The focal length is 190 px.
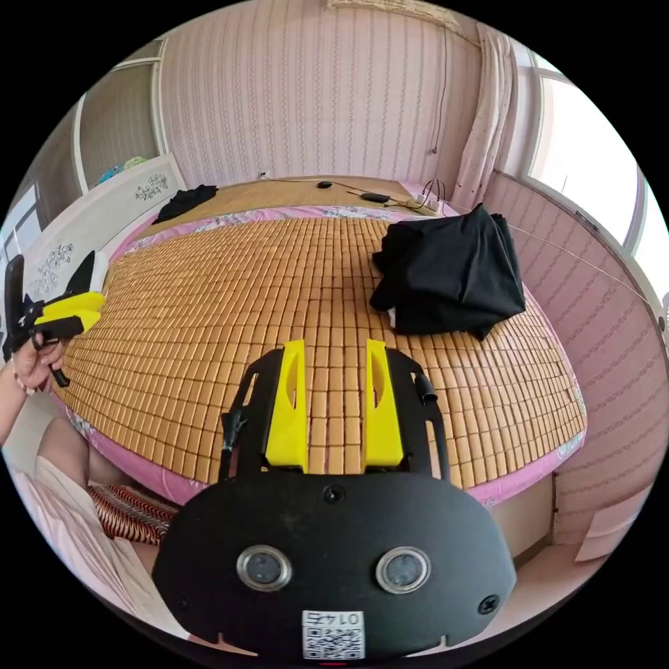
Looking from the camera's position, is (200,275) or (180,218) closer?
(200,275)

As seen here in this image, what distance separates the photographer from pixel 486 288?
1.277 ft

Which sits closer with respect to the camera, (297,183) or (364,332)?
(364,332)

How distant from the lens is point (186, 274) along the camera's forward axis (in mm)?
650

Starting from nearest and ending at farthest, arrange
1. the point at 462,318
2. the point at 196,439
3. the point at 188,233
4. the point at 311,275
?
1. the point at 196,439
2. the point at 462,318
3. the point at 311,275
4. the point at 188,233

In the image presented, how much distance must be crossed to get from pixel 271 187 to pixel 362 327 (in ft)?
5.819

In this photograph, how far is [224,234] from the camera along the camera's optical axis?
843 millimetres

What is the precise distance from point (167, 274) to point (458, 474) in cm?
120.5

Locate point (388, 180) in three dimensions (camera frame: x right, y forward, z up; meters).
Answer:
(0.606, 1.692, 1.784)

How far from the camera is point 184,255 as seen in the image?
29.47 inches

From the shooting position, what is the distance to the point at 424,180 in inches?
67.27

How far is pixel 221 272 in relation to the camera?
2.095 feet

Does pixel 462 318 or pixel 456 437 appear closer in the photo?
pixel 456 437

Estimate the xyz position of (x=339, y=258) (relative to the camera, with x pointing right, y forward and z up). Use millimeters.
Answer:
(18, 679, 302)

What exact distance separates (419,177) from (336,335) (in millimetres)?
2485

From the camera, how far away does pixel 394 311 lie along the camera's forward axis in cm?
47.2

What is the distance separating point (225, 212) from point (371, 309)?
4.336ft

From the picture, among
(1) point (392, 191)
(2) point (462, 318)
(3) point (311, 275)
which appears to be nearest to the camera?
(2) point (462, 318)

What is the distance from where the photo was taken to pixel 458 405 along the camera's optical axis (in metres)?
0.369

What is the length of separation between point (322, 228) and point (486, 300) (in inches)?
29.77

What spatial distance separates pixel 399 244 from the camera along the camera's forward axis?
0.465 meters

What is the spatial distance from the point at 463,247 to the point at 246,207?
1375 millimetres

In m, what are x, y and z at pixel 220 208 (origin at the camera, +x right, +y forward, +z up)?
(-0.886, 1.160, 1.031)
